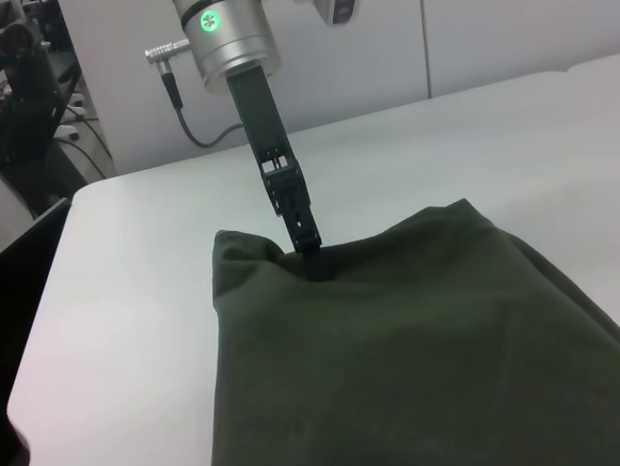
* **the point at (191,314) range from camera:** 45.0 cm
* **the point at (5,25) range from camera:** 132.0 cm
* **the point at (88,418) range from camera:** 37.6 cm
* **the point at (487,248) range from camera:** 43.5 cm
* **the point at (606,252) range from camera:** 42.4 cm
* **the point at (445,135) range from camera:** 66.3 cm
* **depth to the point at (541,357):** 34.2 cm
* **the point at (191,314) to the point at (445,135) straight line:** 34.5 cm
